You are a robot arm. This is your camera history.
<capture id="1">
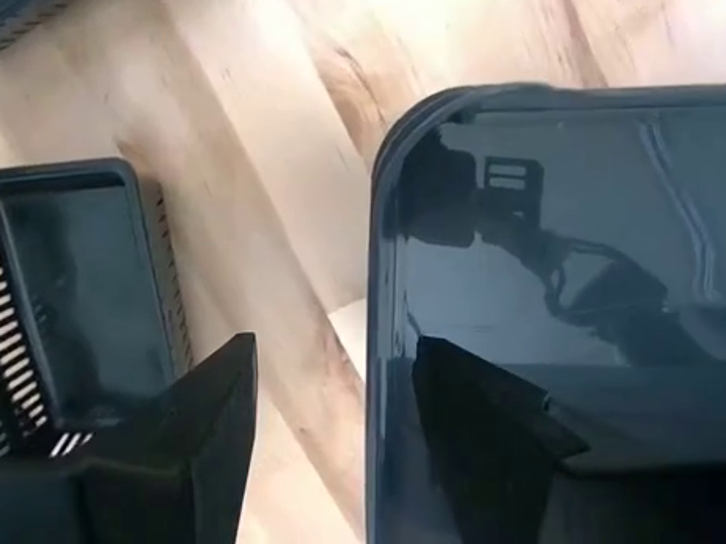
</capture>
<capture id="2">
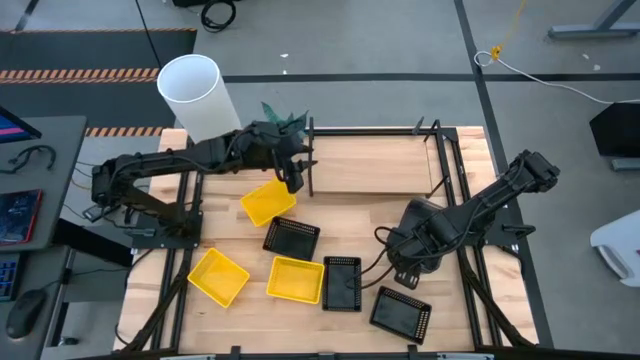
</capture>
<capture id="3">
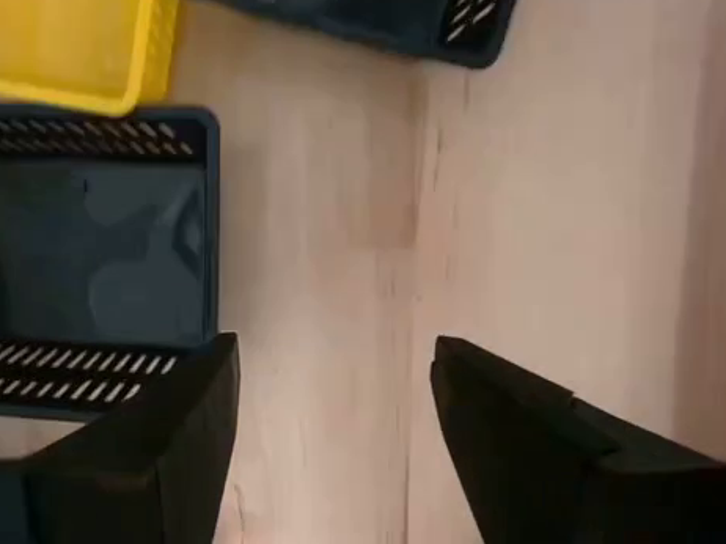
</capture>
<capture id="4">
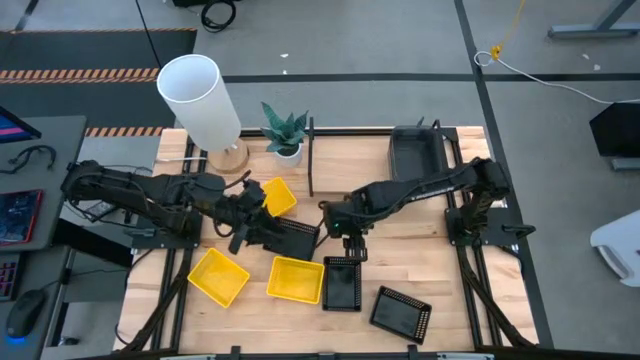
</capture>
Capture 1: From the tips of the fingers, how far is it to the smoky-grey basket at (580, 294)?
Distance is 0.143m.
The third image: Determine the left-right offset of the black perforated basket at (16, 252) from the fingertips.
Should be 0.140m left.
